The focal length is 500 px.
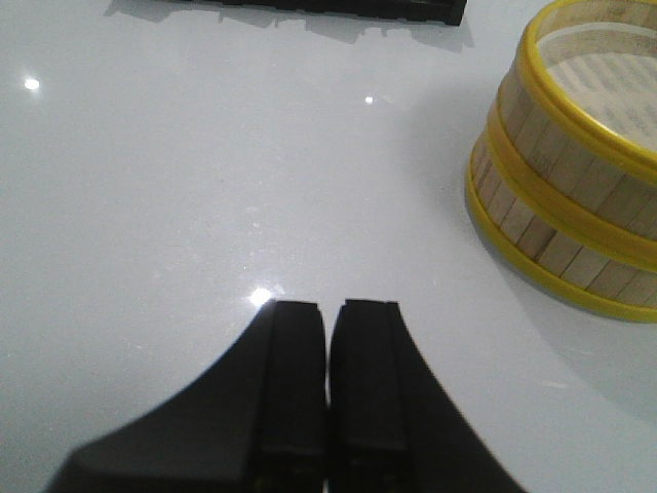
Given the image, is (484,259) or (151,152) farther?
(151,152)

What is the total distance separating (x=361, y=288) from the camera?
1.145ft

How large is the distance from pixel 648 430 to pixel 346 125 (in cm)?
32.0

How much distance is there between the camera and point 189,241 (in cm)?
36.2

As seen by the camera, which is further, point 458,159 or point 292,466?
point 458,159

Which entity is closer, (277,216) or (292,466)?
(292,466)

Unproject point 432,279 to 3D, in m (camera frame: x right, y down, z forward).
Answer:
(0.074, 0.040, 0.359)

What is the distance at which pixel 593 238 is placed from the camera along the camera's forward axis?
0.31 meters

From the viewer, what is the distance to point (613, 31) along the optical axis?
1.304 ft

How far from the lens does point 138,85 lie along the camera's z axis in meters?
0.47

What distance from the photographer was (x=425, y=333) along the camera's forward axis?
0.33 meters

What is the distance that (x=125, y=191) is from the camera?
388 mm

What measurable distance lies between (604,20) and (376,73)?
20.9 centimetres

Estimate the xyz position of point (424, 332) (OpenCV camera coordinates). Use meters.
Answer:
(0.062, 0.071, 0.331)

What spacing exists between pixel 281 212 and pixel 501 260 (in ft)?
0.56

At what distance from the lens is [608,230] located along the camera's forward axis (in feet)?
1.00

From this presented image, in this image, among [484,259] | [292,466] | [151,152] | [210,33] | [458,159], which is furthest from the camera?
[210,33]

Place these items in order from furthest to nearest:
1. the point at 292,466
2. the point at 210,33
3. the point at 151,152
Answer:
the point at 210,33, the point at 151,152, the point at 292,466

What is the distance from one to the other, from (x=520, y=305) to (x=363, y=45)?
1.108 feet

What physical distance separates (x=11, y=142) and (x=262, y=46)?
255 millimetres

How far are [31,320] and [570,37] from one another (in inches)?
16.77

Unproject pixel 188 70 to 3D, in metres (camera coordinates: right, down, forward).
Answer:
(-0.138, -0.150, 0.496)

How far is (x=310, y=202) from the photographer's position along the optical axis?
39.6 cm
